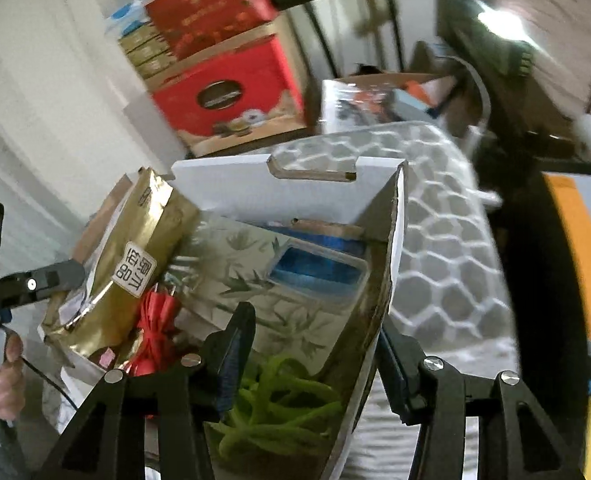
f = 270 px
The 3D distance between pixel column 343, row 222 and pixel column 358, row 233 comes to 0.5 inches.
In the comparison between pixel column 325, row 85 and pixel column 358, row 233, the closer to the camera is pixel column 358, row 233.
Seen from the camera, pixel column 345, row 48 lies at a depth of 31.1 inches.
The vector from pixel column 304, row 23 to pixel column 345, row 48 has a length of 7.4 inches.
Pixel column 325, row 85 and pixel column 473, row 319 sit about 24.0 inches from each other.
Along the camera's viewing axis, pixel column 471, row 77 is 18.7 inches out.
